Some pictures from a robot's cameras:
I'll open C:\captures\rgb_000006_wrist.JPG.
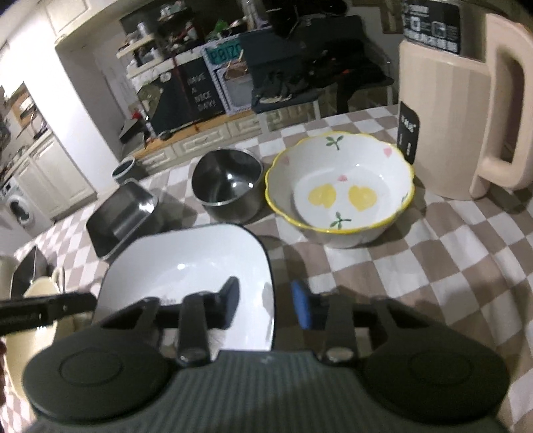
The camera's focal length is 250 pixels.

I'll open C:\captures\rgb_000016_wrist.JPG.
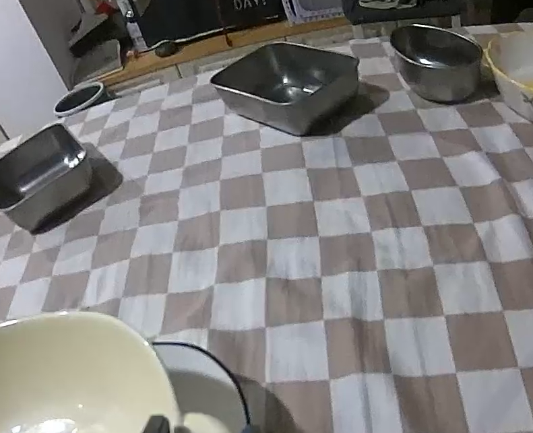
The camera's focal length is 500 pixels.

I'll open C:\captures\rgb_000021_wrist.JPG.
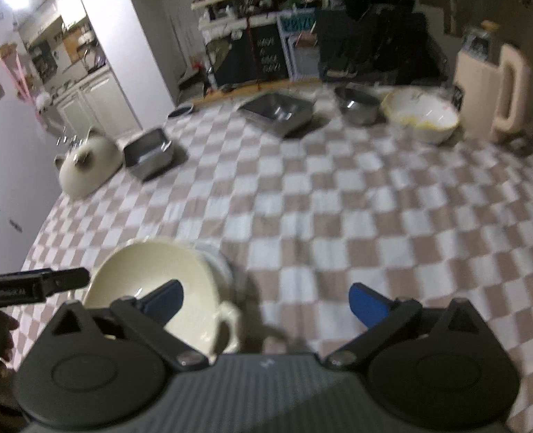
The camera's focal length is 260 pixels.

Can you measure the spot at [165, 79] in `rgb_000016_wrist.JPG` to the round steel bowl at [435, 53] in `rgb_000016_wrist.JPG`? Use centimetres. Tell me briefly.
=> Straight line: 184.8 centimetres.
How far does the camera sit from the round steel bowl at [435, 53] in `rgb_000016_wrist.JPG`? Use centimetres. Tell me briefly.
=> 49.9 centimetres, roughly.
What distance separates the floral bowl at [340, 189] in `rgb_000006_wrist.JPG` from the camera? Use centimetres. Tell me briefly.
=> 27.3 centimetres or so.
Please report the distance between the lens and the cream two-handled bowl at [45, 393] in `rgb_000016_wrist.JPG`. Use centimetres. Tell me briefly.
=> The cream two-handled bowl at [45, 393] in `rgb_000016_wrist.JPG` sits about 21.3 centimetres away.
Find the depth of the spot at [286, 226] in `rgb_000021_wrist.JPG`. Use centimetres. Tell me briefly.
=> Looks like 31.8 centimetres.
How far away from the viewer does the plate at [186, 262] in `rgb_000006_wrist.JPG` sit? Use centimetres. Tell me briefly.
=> 22.1 centimetres or so.
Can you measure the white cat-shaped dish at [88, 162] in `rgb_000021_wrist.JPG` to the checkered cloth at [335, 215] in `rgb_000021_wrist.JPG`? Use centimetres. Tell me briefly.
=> 51.8 centimetres
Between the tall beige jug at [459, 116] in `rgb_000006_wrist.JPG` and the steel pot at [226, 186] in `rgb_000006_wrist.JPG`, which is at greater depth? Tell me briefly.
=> The steel pot lies farther out.
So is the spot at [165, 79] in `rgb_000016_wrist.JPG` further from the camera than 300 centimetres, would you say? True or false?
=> false
